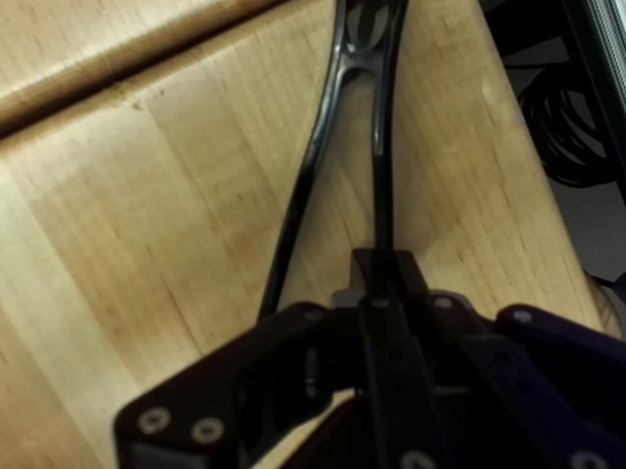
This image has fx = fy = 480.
If I'm looking through this camera, how far away is the point at (17, 277) in cm? A rough figure will do. Don't use digits.
Sixteen centimetres.
If I'm looking through this camera, how far away is the point at (248, 275) in cm? A rough figure will do. Don't use digits.
Eighteen centimetres.
If I'm looking through this camera, how far away is the point at (285, 226) in cm? A rough figure will do. Don't use digits.
Seventeen centimetres.
If I'm looking through this camera, how far away is the point at (86, 117) in cm? A rough figure will do. Don't use digits.
Sixteen centimetres.
If I'm looking through this camera, how far away is the point at (544, 118) in cm? A rough figure will do. Don't use digits.
Sixty-one centimetres.
If I'm looking through this camera, how far away is the point at (422, 135) in cm? A rough figure will do. Don't use digits.
Eighteen centimetres.
